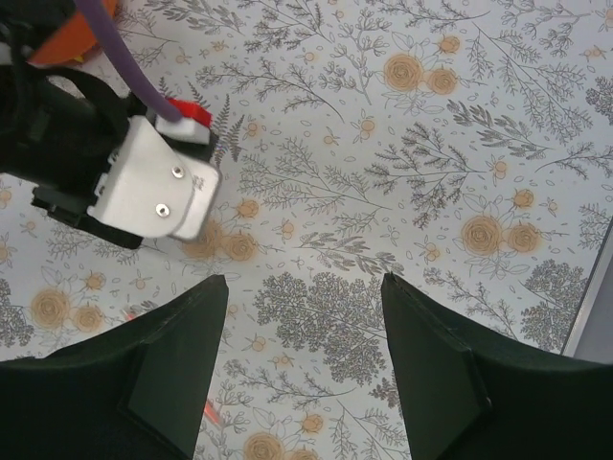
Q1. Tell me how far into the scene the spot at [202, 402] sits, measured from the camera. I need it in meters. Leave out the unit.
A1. 0.117

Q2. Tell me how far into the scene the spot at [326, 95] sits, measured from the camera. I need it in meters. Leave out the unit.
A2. 0.383

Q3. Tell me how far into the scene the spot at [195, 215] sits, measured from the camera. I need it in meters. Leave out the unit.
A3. 0.185

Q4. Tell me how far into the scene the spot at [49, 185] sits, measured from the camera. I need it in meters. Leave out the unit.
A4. 0.218

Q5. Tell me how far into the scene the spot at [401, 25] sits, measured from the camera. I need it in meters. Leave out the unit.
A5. 0.384

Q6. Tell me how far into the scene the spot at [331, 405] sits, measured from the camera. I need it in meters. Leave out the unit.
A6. 0.368

